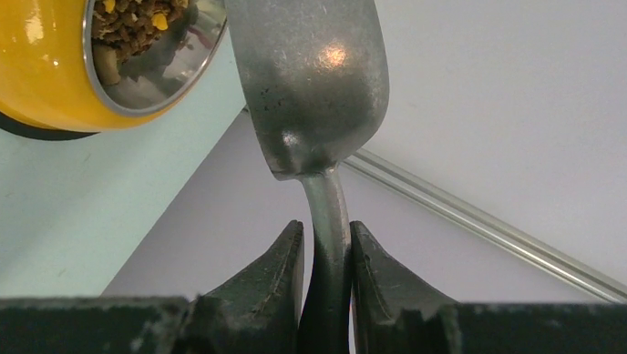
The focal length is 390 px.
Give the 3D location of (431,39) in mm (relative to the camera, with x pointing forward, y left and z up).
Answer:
(412, -126, 147)

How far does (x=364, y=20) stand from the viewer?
105mm

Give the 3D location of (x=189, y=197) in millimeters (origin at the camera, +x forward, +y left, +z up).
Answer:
(568, 178, -30)

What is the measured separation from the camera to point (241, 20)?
0.10 metres

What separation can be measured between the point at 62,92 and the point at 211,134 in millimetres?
319

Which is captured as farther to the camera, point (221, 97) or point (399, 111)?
point (399, 111)

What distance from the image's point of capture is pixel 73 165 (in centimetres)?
29.3

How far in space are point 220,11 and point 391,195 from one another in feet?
1.36

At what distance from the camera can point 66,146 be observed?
0.28 m

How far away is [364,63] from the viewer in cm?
10.4

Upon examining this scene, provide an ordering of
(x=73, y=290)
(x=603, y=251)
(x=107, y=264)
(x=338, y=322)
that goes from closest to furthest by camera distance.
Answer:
(x=338, y=322) → (x=73, y=290) → (x=107, y=264) → (x=603, y=251)

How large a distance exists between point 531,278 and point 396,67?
40.3 cm

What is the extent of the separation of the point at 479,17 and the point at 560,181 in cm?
25.8

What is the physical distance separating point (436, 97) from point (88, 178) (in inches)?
14.99

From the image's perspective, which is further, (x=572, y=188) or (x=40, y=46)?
(x=572, y=188)

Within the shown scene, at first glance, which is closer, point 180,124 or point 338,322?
point 338,322

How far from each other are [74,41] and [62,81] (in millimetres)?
21

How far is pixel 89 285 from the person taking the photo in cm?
40.9

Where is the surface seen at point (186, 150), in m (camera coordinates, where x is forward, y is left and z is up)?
(0.463, 0.148, 0.031)

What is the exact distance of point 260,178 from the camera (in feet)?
1.97

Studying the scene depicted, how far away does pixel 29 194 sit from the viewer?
10.48 inches

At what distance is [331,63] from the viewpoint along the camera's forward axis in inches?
3.94

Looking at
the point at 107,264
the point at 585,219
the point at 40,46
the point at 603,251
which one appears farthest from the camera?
the point at 603,251
